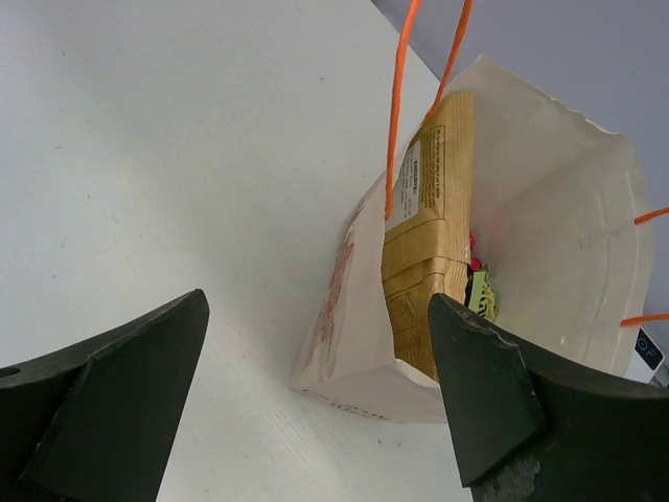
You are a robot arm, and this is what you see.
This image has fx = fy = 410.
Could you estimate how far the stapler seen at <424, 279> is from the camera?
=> Stapler not visible.
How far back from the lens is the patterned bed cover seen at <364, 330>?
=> Not in view.
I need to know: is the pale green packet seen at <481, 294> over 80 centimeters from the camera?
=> No.
